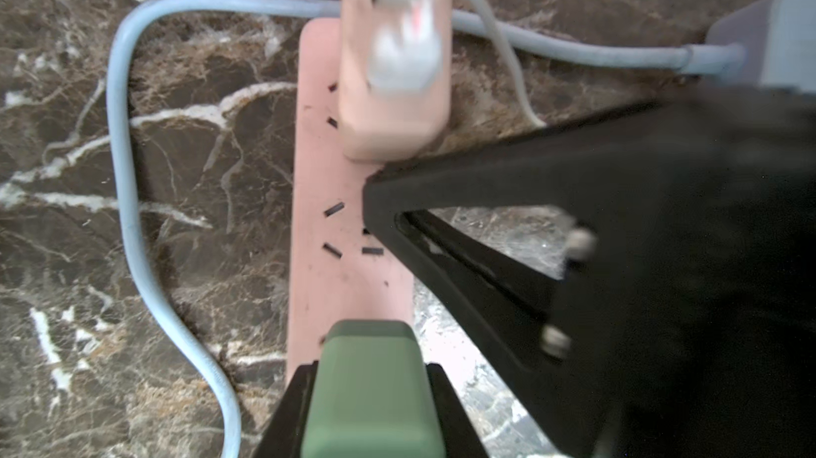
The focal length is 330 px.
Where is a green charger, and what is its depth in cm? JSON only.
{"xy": [373, 441], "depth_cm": 5.7}
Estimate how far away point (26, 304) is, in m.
0.154
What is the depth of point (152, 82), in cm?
14.8
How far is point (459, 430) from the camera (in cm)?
6.8
